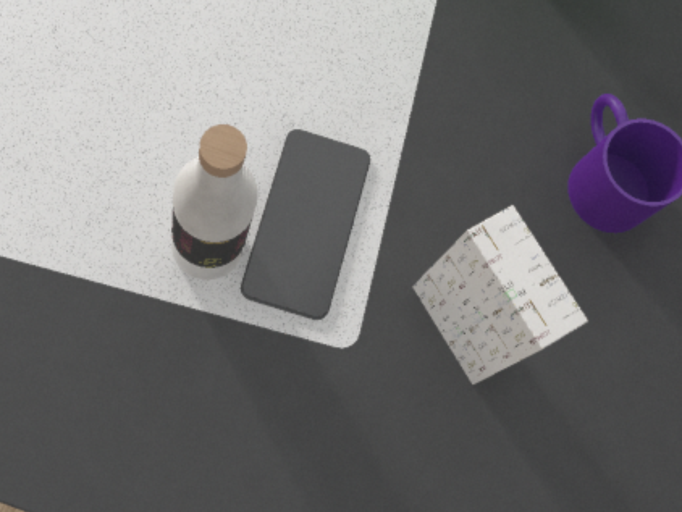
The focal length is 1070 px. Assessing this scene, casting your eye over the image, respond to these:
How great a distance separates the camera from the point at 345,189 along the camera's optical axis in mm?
909

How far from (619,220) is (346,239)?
232 millimetres

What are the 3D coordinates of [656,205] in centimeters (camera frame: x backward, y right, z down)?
(-87.4, 25.5, -4.1)

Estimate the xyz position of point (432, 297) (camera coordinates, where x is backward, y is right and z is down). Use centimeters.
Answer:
(-87.5, 7.4, 3.4)

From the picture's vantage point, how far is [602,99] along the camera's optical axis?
0.92 m

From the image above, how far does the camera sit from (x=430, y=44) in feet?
3.18

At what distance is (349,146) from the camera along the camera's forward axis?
3.018ft

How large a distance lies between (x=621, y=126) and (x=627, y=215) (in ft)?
0.24

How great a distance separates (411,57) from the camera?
0.96 m

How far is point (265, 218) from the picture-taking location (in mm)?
890

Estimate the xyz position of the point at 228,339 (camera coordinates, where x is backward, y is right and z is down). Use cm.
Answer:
(-86.8, -9.1, 6.8)

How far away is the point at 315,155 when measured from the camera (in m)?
0.91

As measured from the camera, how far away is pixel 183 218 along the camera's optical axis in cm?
74.5

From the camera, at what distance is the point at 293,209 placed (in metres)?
0.90
